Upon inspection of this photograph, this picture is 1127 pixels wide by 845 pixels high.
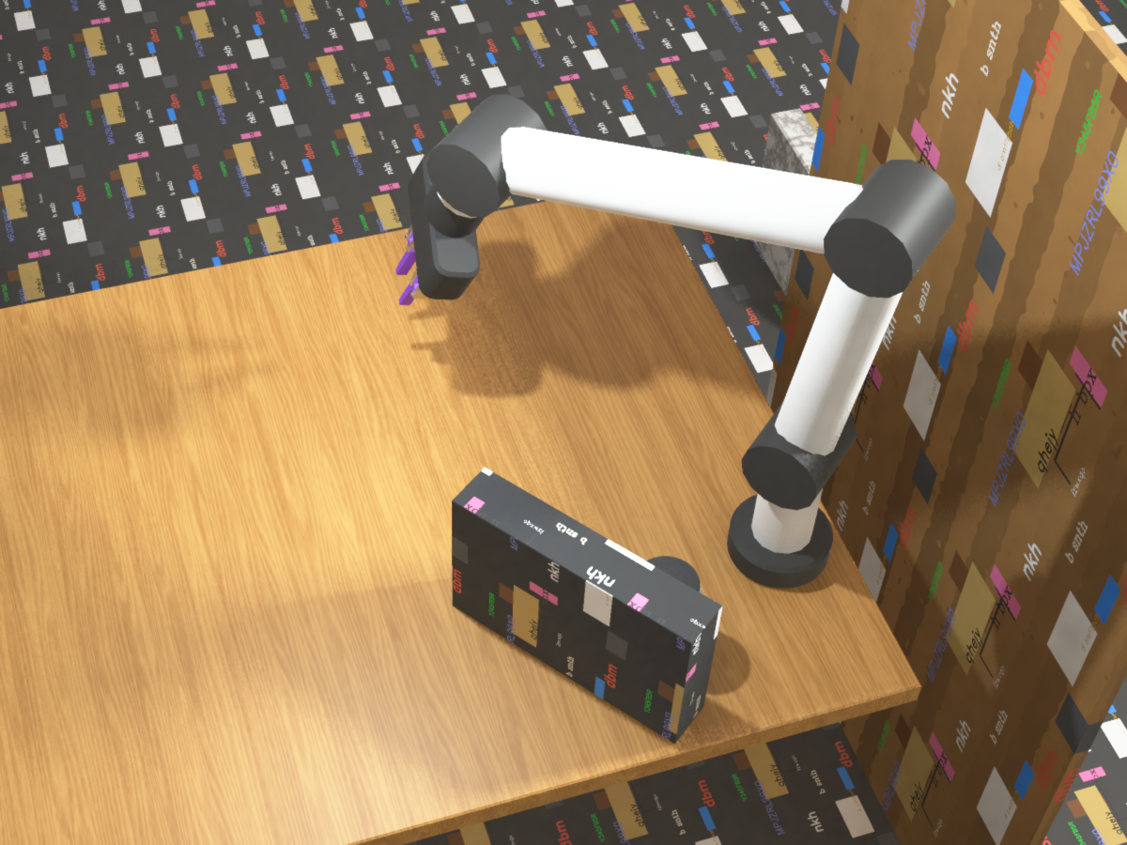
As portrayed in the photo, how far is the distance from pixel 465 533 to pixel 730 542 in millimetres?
318

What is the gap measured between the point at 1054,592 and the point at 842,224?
70.5 centimetres

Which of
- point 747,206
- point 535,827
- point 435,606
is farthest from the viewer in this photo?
point 535,827

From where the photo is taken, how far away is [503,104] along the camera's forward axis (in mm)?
1783

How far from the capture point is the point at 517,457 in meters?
2.059

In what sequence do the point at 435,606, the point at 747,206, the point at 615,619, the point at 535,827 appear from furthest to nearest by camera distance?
the point at 535,827 > the point at 435,606 > the point at 615,619 > the point at 747,206

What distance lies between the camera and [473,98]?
3792 millimetres

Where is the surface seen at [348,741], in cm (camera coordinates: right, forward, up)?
(-21.3, 181.1, -31.6)

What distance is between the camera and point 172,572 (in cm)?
193.6

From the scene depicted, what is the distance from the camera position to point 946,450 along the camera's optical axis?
2.266 meters

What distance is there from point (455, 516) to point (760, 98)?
223.4 centimetres

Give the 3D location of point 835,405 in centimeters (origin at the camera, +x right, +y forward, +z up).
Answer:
(26.1, 175.2, 1.7)

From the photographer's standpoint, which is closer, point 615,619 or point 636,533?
point 615,619

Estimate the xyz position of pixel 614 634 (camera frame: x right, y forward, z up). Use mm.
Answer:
(49, 1761, -204)

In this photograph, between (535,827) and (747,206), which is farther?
(535,827)

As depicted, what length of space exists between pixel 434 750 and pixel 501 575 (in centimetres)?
18.5

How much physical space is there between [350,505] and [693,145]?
1905mm

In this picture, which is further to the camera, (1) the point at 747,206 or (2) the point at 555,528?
(2) the point at 555,528

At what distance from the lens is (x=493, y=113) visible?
1.774m

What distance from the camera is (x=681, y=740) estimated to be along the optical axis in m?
1.828

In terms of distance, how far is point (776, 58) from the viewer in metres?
3.921

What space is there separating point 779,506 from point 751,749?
102.6 centimetres

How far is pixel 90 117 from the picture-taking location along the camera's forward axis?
12.140 ft
